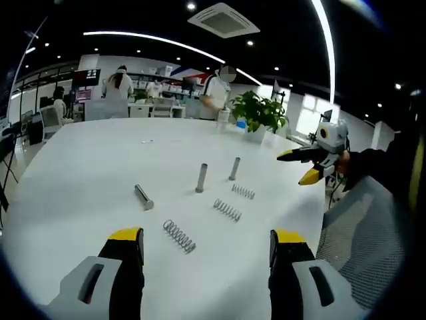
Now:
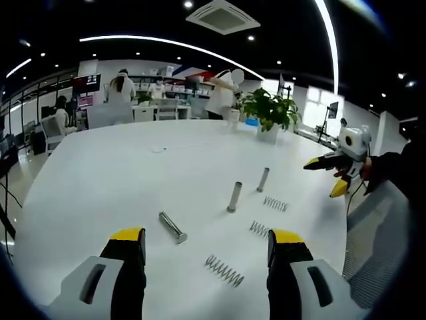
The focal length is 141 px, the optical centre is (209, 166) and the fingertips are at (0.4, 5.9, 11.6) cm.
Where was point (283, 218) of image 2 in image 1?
[249, 204]
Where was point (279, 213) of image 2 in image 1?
[246, 199]
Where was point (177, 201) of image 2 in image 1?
[153, 179]
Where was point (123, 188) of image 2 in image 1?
[110, 168]
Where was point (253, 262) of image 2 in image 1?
[212, 235]
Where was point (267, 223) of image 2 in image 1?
[232, 204]
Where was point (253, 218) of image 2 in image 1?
[218, 199]
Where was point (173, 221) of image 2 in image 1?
[146, 193]
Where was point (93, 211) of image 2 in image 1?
[82, 185]
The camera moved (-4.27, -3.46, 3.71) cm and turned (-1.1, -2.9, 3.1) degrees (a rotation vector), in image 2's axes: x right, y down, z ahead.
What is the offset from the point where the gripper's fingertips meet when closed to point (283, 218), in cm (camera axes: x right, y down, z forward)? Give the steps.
Same point in image 1: (249, 204)
Lens distortion: too large to triangulate
Depth ≈ 23.2 cm
Right of the camera ≈ 14.4 cm
Down from the camera ≈ 10.1 cm
From the fingertips = (right, down, depth) - fingertips = (14.4, 10.1, 23.2) - (0.4, 5.9, 11.6) = (14.0, 4.2, 11.6) cm
Is that point where the fingertips would close? no
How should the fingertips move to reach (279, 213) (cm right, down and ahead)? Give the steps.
Same point in image 1: (246, 199)
Lens distortion: too large to triangulate
Depth ≈ 24.6 cm
Right of the camera ≈ 14.1 cm
Down from the camera ≈ 9.4 cm
From the fingertips = (right, down, depth) - fingertips = (14.1, 9.4, 24.6) - (0.4, 5.9, 11.6) = (13.7, 3.5, 13.0) cm
Is that point where the fingertips would close? no
